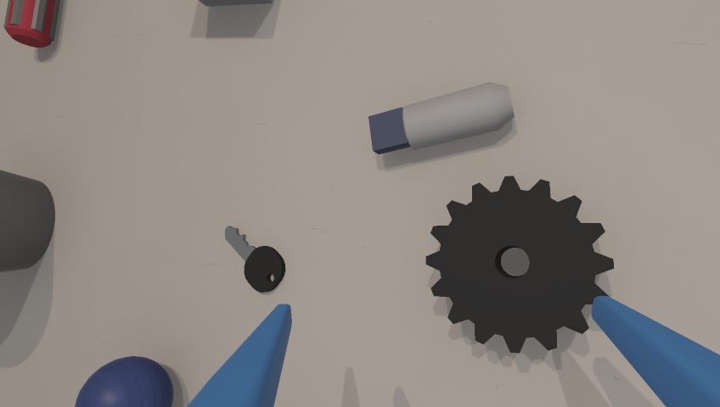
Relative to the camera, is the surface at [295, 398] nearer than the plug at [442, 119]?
no
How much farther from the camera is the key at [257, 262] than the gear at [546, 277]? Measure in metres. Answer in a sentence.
It's 0.066m farther away.
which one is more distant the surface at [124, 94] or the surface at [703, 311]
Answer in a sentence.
The surface at [124, 94] lies farther out.
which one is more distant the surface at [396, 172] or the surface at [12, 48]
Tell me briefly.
the surface at [12, 48]
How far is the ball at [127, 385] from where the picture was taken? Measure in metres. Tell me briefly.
Close to 0.178m.
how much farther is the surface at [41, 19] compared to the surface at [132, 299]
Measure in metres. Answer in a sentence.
That's about 0.047m.
